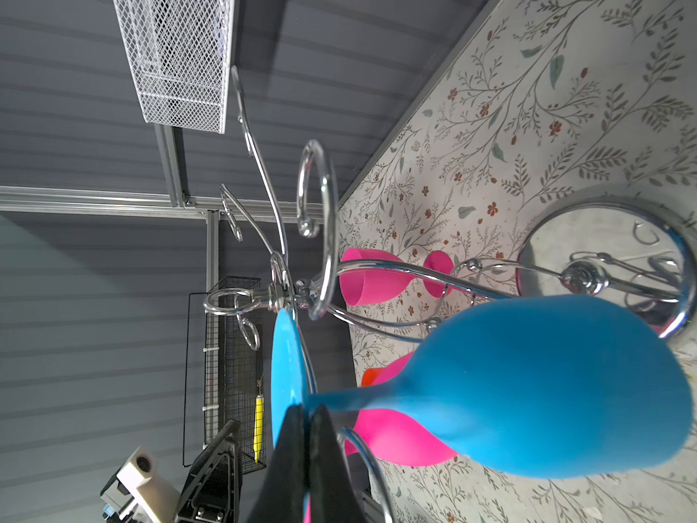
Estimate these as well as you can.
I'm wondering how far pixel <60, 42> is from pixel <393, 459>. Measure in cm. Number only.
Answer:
62.8
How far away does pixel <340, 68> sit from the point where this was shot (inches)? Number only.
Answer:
19.8
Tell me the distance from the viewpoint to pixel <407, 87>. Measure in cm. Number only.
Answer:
57.8
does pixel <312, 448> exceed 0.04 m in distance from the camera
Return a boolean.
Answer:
True
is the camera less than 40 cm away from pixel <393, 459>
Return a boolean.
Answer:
True
